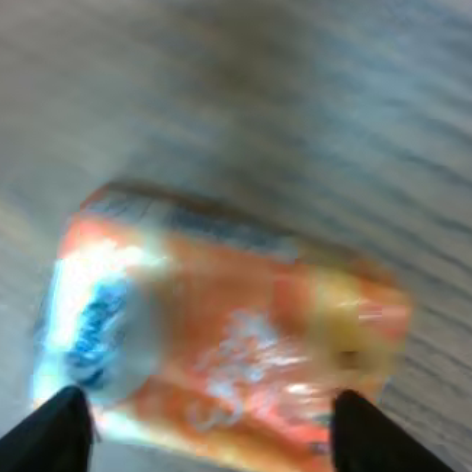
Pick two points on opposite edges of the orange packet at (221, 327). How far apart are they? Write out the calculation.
True span ≈ 5.9 cm
Endpoints: (185, 453), (255, 214)
Span in pixels = √((255 - 185)² + (453 - 214)²) = 249 px
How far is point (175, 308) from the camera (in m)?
0.100
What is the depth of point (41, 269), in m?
0.128
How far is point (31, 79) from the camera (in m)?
0.115
